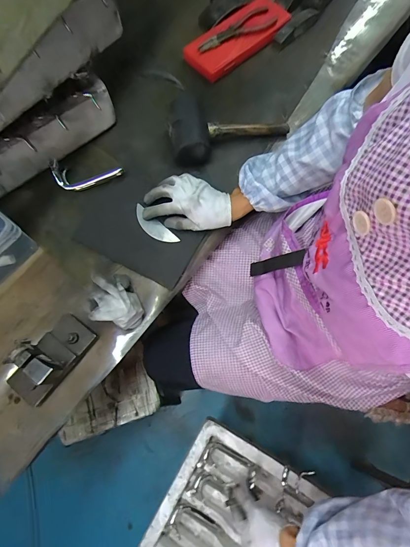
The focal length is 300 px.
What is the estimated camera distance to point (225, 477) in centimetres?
64.7

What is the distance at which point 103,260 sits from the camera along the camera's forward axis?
535 millimetres

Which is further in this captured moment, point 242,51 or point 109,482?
point 109,482

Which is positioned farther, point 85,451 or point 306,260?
point 85,451

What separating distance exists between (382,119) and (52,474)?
143.9 cm

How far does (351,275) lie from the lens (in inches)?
10.26

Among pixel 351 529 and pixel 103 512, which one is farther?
pixel 103 512

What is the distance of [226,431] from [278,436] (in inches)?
23.18

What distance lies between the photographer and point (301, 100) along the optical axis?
0.665 m

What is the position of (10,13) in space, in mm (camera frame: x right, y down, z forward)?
(-219, -292, 341)

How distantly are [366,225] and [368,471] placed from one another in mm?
1154

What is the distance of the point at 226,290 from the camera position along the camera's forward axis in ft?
2.012

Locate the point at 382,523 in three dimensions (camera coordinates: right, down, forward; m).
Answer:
(0.201, 0.283, 0.344)

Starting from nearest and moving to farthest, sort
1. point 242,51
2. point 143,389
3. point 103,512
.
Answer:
point 242,51 < point 143,389 < point 103,512

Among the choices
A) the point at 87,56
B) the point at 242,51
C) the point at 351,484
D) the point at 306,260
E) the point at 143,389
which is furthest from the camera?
the point at 351,484

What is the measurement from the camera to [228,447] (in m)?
0.667

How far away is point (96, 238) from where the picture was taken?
0.556 meters

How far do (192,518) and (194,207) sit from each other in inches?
24.93

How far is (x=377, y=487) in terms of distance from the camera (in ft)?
3.262

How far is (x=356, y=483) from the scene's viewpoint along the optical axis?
3.337 feet

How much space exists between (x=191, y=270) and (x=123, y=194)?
7.90 inches

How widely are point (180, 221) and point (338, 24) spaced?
2.351 ft

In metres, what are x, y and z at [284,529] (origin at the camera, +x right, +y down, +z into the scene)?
(0.116, 0.377, 0.447)
